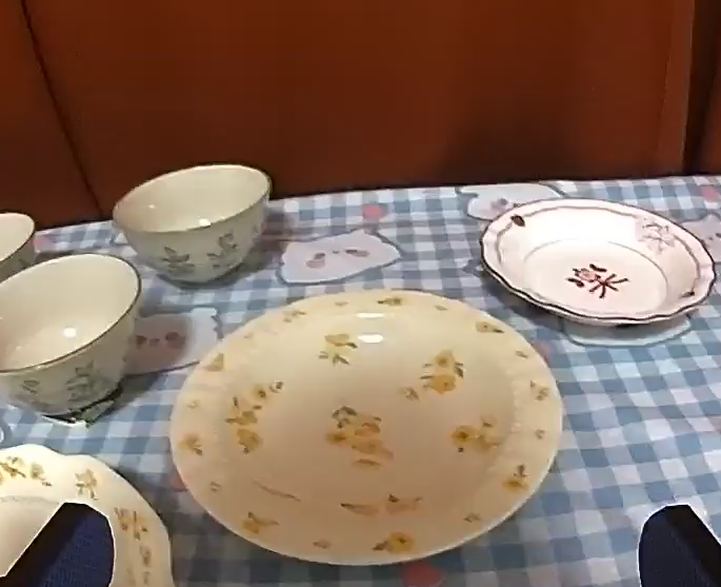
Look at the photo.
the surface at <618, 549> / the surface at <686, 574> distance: 22.7 cm.
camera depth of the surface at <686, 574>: 8.4 cm.
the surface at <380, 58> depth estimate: 55.4 cm.
